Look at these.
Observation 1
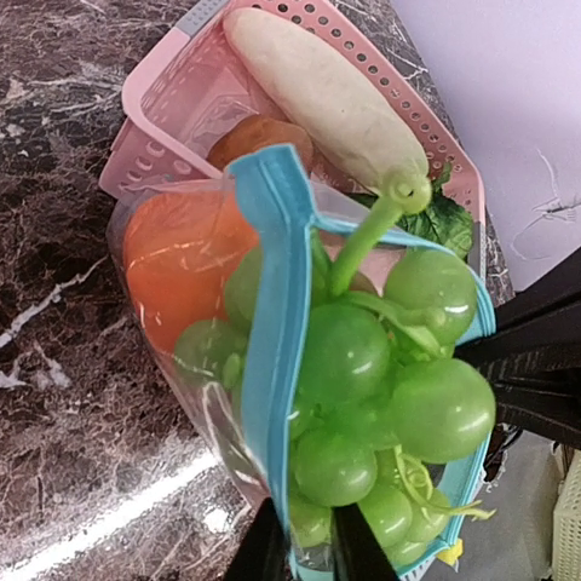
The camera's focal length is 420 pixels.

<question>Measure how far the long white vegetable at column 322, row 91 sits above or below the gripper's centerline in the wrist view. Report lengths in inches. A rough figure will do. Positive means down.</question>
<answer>-4</answer>
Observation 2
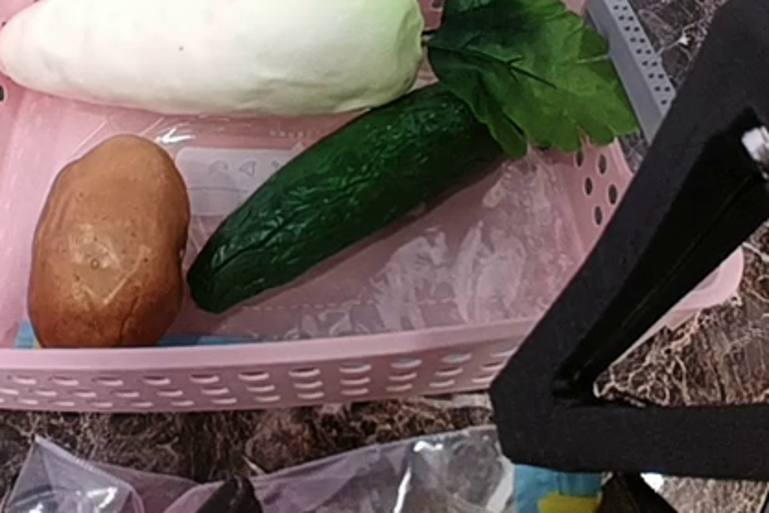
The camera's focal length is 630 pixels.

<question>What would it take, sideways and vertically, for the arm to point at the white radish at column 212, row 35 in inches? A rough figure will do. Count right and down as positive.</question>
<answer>(-3, -2)</answer>
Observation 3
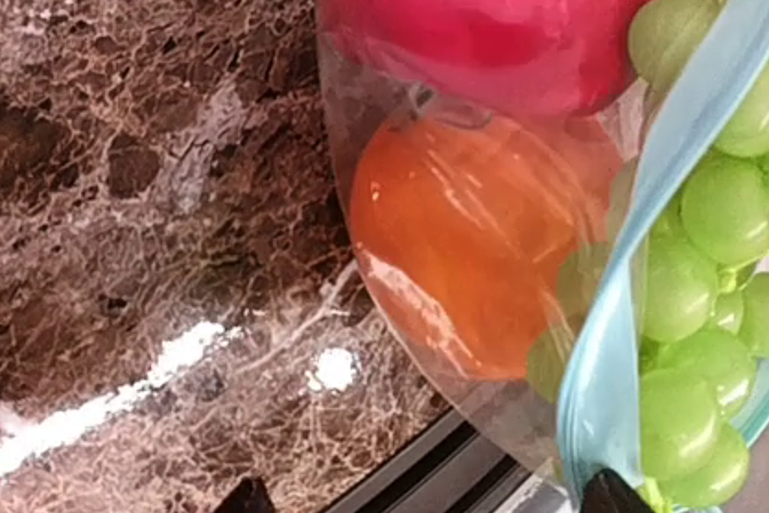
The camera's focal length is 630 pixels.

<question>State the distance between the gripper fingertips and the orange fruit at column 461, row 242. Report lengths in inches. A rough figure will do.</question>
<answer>2</answer>
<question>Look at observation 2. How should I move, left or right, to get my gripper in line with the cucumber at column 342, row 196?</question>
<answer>left</answer>
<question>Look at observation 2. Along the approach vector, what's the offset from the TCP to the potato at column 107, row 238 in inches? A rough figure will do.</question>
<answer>4</answer>
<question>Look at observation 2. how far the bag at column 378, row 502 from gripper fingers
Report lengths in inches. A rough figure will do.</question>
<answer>5</answer>
